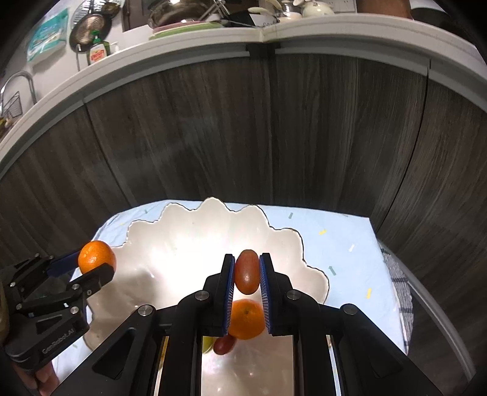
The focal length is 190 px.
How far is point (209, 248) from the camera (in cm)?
25.6
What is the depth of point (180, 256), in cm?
25.4
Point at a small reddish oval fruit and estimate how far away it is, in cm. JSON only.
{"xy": [247, 271], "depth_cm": 10.6}
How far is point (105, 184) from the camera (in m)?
0.364
